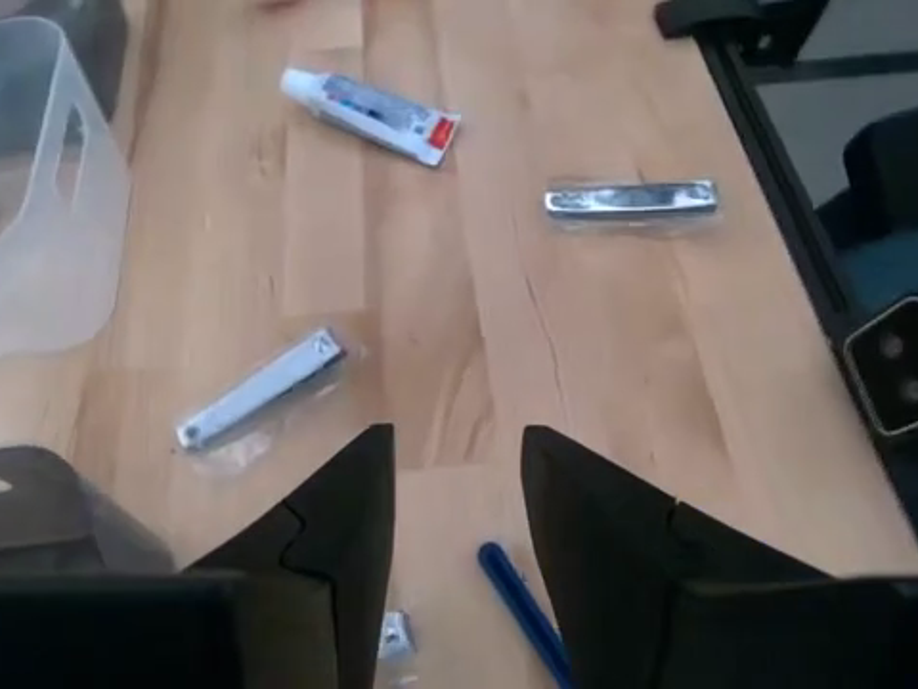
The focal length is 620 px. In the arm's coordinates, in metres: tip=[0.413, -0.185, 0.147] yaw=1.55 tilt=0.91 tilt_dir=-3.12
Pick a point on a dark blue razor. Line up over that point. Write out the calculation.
Dark blue razor: pixel (524, 611)
Spot straight below the gripper: (455, 607)
Offset right in the image ~ 0.026 m
Offset up in the image ~ -0.002 m
Image right, in the arm's axes = (cos(yaw), sin(yaw)) = (cos(1.55), sin(1.55)) = (0.021, 1.000)
Image up, in the arm's axes = (-sin(yaw), cos(yaw)) = (-1.000, 0.021)
Move = offset right * image right + offset up * image up = 0.026 * (0.021, 1.000) + (-0.002) * (-1.000, 0.021) = (0.003, 0.026) m
New position = tip + move = (0.413, -0.185) + (0.003, 0.026) = (0.416, -0.159) m
Length of the move = sqrt(0.003**2 + 0.026**2) = 0.026 m
Lined up before moving (within 0.02 m)? 0.026 >= 0.02, so no
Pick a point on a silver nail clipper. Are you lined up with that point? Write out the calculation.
Silver nail clipper: pixel (261, 389)
Spot straight below the gripper: (455, 607)
Offset right in the image ~ -0.081 m
Offset up in the image ~ 0.087 m
Image right, in the arm's axes = (cos(yaw), sin(yaw)) = (cos(1.55), sin(1.55)) = (0.021, 1.000)
Image up, in the arm's axes = (-sin(yaw), cos(yaw)) = (-1.000, 0.021)
Move = offset right * image right + offset up * image up = -0.081 * (0.021, 1.000) + 0.087 * (-1.000, 0.021) = (-0.089, -0.079) m
New position = tip + move = (0.413, -0.185) + (-0.089, -0.079) = (0.324, -0.264) m
Length of the move = sqrt((-0.089)**2 + (-0.079)**2) = 0.119 m
Lined up (within 0.02 m)? 0.119 >= 0.02, so no
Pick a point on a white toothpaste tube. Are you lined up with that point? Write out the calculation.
White toothpaste tube: pixel (371, 111)
Spot straight below the gripper: (455, 607)
Offset right in the image ~ -0.035 m
Offset up in the image ~ 0.248 m
Image right, in the arm's axes = (cos(yaw), sin(yaw)) = (cos(1.55), sin(1.55)) = (0.021, 1.000)
Image up, in the arm's axes = (-sin(yaw), cos(yaw)) = (-1.000, 0.021)
Move = offset right * image right + offset up * image up = -0.035 * (0.021, 1.000) + 0.248 * (-1.000, 0.021) = (-0.249, -0.030) m
New position = tip + move = (0.413, -0.185) + (-0.249, -0.030) = (0.164, -0.215) m
Length of the move = sqrt((-0.249)**2 + (-0.030)**2) = 0.251 m
Lined up (within 0.02 m)? 0.251 >= 0.02, so no
